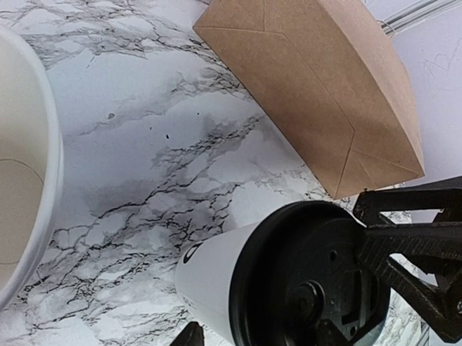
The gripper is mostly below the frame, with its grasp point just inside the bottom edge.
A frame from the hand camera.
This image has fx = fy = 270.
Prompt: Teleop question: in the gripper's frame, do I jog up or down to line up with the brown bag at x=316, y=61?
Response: up

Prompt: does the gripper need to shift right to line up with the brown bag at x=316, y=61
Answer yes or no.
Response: yes

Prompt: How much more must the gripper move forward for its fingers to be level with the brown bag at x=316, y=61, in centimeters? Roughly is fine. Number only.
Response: 18

